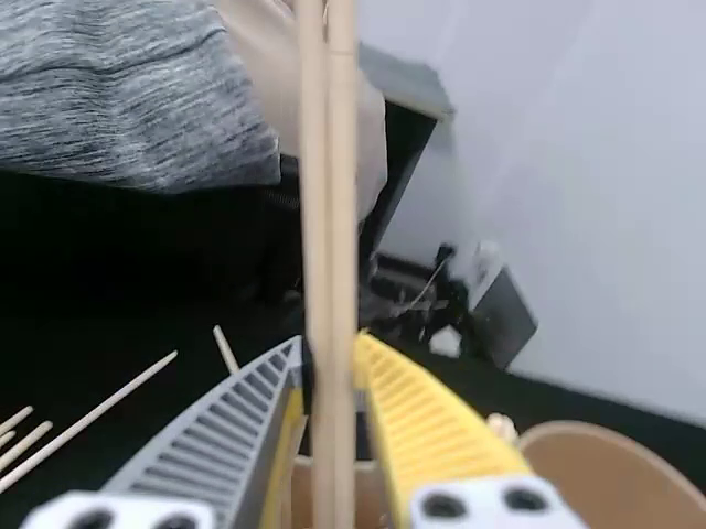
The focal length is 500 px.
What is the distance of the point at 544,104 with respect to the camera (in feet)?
4.895

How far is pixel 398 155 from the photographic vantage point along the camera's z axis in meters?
1.612

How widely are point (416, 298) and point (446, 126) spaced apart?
0.606 m

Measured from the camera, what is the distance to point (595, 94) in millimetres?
1276

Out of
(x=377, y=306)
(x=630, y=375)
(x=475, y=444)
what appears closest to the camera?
(x=475, y=444)

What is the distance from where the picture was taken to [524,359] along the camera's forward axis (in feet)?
4.129

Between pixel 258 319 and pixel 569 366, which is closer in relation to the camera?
pixel 258 319

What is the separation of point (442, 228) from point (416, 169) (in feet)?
0.776

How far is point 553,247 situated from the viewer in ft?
4.162

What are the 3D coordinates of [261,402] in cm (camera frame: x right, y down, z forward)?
(-1.6, 2.9, 10.1)

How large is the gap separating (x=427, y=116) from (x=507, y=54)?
308 mm

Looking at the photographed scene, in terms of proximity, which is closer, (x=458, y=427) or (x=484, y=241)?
(x=458, y=427)

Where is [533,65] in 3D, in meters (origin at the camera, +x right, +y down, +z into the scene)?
(0.575, -0.578, 1.509)

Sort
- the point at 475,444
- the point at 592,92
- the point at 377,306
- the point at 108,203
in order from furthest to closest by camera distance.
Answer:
1. the point at 377,306
2. the point at 592,92
3. the point at 108,203
4. the point at 475,444

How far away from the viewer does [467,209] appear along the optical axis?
5.698 ft

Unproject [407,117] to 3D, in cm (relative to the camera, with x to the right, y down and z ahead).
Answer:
(20.1, -42.8, 152.0)

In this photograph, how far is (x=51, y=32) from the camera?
260mm

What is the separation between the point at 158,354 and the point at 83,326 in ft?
0.184

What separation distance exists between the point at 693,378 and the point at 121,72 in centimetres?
92.6

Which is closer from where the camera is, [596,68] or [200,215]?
[200,215]

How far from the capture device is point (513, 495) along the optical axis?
3.00 inches

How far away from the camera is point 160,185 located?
304mm

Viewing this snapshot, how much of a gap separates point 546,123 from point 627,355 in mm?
752
